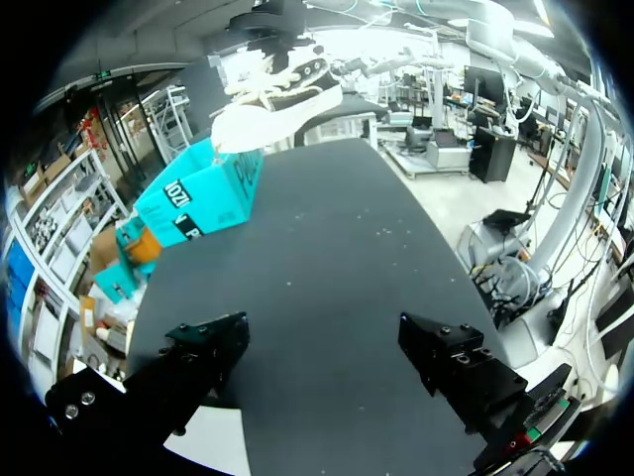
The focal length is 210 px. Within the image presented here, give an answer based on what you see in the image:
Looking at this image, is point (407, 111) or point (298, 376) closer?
point (298, 376)

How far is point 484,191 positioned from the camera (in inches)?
60.12

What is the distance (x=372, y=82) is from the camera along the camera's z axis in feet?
11.64

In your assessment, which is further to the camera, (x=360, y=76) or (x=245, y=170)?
(x=360, y=76)

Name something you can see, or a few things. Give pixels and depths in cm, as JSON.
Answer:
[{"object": "shoe", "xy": [273, 100], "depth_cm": 20.3}]

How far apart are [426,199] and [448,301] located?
1512 mm

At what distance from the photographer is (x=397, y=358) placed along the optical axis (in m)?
0.23

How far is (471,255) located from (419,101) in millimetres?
3656

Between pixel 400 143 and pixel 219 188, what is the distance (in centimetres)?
241.7

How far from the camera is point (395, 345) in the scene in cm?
23.8

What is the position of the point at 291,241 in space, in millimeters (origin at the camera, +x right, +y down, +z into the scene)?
(-60, -5, 401)

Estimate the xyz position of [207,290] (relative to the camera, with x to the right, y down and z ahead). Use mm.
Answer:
(-219, 87, 348)

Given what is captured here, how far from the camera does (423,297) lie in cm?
27.6

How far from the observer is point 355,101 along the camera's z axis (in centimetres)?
146.2

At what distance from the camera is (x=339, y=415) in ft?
0.61

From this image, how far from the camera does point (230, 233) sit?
1.483ft

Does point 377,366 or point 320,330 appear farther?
point 320,330

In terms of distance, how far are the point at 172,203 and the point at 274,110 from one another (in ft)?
1.12
